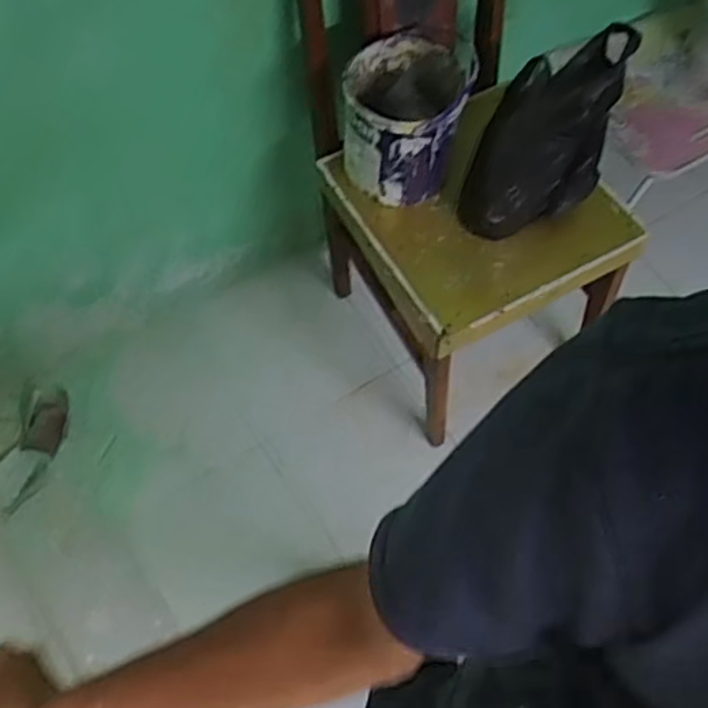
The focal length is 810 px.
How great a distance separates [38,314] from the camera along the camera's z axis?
144.9 cm

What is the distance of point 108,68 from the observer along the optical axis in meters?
1.231

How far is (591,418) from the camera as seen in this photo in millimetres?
264

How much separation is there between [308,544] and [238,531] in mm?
134

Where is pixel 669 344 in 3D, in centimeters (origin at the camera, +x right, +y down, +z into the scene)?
(10.0, -0.3, 25.8)

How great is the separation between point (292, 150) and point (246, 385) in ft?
1.499

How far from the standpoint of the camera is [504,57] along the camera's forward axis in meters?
1.595

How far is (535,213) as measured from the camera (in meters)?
1.244

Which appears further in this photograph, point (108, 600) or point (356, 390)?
point (356, 390)

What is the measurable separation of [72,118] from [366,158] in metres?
0.487

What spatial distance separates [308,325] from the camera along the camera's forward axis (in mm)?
1605

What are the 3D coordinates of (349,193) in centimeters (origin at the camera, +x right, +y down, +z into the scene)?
(-0.7, -25.7, 129.4)

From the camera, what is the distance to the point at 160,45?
3.949 feet

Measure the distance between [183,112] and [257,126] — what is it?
138 mm

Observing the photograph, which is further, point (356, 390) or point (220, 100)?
point (356, 390)

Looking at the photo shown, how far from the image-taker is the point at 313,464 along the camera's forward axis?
1519 mm

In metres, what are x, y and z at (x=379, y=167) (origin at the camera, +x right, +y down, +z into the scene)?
(0.039, -0.283, 1.230)

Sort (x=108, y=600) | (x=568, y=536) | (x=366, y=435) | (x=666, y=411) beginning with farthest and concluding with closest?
(x=366, y=435) → (x=108, y=600) → (x=568, y=536) → (x=666, y=411)

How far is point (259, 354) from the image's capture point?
1.557 metres

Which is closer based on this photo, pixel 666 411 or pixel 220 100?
pixel 666 411

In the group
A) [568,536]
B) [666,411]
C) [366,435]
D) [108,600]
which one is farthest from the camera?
[366,435]

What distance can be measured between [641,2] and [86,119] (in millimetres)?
1202

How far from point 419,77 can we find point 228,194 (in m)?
0.482
